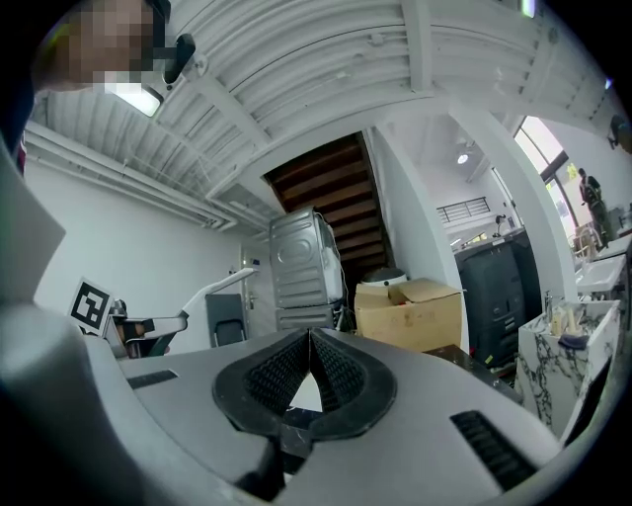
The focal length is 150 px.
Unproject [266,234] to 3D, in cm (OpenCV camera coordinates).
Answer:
(-104.8, -37.6, 311.7)

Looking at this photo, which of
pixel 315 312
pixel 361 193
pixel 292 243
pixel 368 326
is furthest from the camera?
pixel 361 193

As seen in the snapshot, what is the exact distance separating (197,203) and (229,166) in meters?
0.619

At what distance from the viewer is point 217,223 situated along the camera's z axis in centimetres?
212.6

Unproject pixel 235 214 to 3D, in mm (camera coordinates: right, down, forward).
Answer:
(-1263, -594, 2184)

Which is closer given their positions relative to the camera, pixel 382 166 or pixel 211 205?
pixel 382 166

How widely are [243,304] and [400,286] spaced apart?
8.047ft

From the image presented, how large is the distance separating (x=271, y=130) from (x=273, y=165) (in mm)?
382

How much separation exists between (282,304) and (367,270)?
1.996m

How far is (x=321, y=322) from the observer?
1.034 metres

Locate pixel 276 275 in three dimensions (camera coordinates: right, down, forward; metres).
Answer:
(-0.337, 0.200, 1.265)

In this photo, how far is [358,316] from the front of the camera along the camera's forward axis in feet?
2.384

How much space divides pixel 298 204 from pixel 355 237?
102.6 cm

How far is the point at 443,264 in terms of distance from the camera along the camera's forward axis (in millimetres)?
760

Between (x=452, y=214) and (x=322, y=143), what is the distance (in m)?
5.418

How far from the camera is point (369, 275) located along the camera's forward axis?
161.7cm

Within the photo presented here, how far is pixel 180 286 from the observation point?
5.049 feet

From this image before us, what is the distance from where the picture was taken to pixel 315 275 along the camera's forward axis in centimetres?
113.5

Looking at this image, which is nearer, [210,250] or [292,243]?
[292,243]

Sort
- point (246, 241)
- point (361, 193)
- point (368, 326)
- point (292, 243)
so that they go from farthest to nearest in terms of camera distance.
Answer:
1. point (246, 241)
2. point (361, 193)
3. point (292, 243)
4. point (368, 326)

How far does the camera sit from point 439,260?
0.786 metres

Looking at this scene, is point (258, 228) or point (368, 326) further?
point (258, 228)

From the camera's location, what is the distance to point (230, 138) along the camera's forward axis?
1248mm
